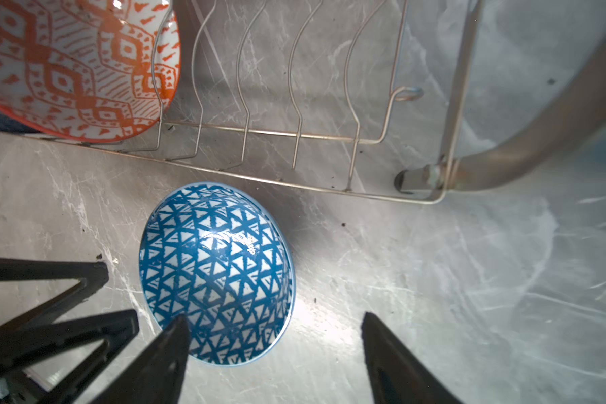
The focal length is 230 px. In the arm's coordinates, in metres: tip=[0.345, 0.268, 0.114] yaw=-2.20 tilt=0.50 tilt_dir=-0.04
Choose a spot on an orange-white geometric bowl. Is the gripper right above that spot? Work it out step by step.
Orange-white geometric bowl: pixel (64, 69)
Going straight down, the gripper lands at: (294, 280)
Offset right in the picture ≈ -0.144 m
Offset up in the picture ≈ 0.124 m
Picture right, in the arm's axes = (cos(yaw), sin(yaw)) = (cos(-2.20), sin(-2.20)) = (-0.589, -0.808)
Picture up, in the arm's axes = (-sin(yaw), cos(yaw)) = (0.808, -0.589)
Move = offset right · picture right + offset up · picture up = -0.144 · (-0.589, -0.808) + 0.124 · (0.808, -0.589) = (0.185, 0.043) m
New position = tip + move = (0.345, 0.268) + (0.185, 0.043) = (0.530, 0.311) m
Length of the move = √(0.185² + 0.043²) = 0.190 m
Lined up (within 0.02 m)? 0.190 ≥ 0.02, so no
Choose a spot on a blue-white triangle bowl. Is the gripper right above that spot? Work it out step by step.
Blue-white triangle bowl: pixel (216, 273)
Going straight down, the gripper lands at: (294, 280)
Offset right in the picture ≈ -0.076 m
Offset up in the picture ≈ -0.017 m (as if seen from straight overhead; perspective puts the point's pixel above the landing spot)
Picture right, in the arm's axes = (cos(yaw), sin(yaw)) = (cos(-2.20), sin(-2.20)) = (-0.589, -0.808)
Picture up, in the arm's axes = (-sin(yaw), cos(yaw)) = (0.808, -0.589)
Move = offset right · picture right + offset up · picture up = -0.076 · (-0.589, -0.808) + (-0.017) · (0.808, -0.589) = (0.031, 0.071) m
New position = tip + move = (0.345, 0.268) + (0.031, 0.071) = (0.376, 0.339) m
Length of the move = √(0.031² + 0.071²) = 0.077 m
Lined up (within 0.02 m)? 0.077 ≥ 0.02, so no
